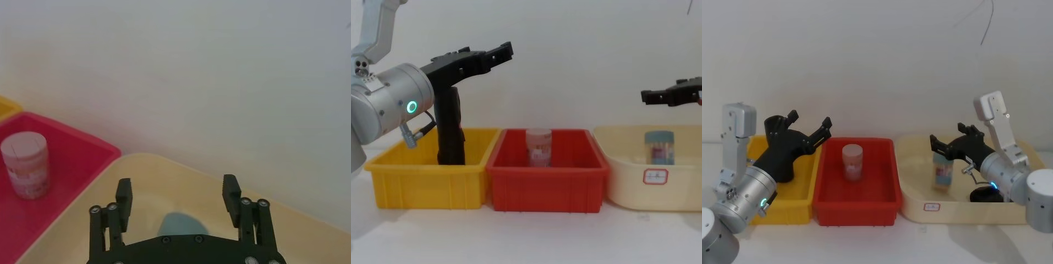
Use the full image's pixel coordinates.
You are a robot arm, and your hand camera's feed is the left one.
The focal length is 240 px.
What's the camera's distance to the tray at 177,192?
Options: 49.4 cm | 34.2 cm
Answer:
34.2 cm
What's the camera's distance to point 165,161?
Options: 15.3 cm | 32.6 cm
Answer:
32.6 cm
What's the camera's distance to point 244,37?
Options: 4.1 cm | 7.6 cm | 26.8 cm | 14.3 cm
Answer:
26.8 cm
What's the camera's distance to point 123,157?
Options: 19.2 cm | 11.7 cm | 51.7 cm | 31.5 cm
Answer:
31.5 cm
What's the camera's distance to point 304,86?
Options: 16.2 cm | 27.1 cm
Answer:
27.1 cm
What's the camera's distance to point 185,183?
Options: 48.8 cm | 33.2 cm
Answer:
33.2 cm
